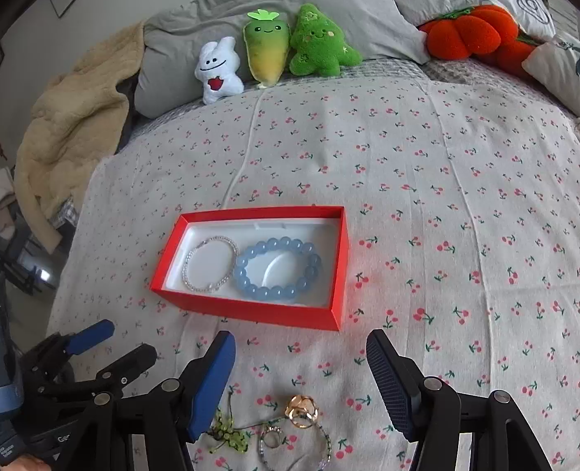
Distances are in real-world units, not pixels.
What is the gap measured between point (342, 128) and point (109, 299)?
42.3cm

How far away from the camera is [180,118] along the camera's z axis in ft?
1.591

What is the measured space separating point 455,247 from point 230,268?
0.714 ft

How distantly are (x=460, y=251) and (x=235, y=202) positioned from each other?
0.268 m

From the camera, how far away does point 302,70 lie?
50.3cm

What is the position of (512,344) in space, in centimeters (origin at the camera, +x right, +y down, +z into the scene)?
(19.0, 8.5, 13.7)

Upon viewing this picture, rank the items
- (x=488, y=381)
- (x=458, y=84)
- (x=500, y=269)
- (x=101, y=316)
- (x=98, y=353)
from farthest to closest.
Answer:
(x=458, y=84) > (x=101, y=316) > (x=98, y=353) > (x=500, y=269) > (x=488, y=381)

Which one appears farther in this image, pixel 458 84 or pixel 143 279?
pixel 458 84

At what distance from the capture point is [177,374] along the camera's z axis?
21.1cm

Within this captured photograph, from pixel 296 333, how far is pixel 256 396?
0.220ft

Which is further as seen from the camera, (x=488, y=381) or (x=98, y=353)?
(x=98, y=353)

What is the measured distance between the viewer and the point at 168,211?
360mm

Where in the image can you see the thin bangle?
(300,458)

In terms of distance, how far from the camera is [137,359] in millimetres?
141

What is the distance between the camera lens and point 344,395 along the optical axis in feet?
0.540

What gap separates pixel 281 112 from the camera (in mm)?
391

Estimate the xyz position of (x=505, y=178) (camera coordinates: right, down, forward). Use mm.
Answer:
(277, -87, 236)

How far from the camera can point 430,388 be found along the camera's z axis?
0.062 m
